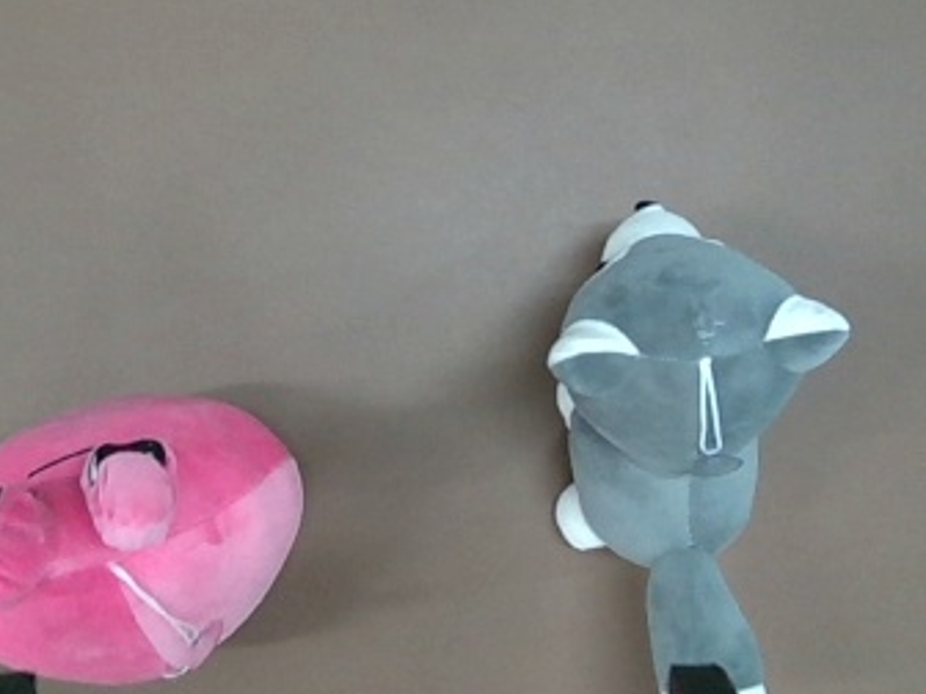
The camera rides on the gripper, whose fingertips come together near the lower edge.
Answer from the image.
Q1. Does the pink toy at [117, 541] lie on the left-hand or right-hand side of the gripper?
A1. left

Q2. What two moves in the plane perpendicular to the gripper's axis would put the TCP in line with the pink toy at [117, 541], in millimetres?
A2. left 119 mm, down 77 mm

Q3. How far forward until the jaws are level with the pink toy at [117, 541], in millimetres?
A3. ~286 mm

